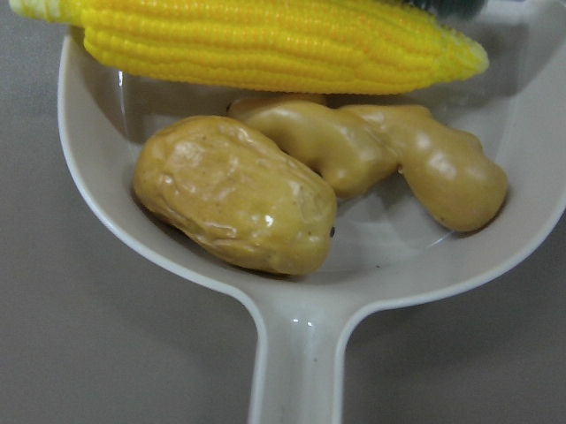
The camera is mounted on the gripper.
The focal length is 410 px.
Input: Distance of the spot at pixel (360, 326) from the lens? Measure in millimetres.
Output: 207 millimeters
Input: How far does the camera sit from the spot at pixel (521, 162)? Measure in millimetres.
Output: 202 millimeters
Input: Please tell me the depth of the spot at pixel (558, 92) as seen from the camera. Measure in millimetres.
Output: 201 millimeters
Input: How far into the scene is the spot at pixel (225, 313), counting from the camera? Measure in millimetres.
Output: 208 millimeters
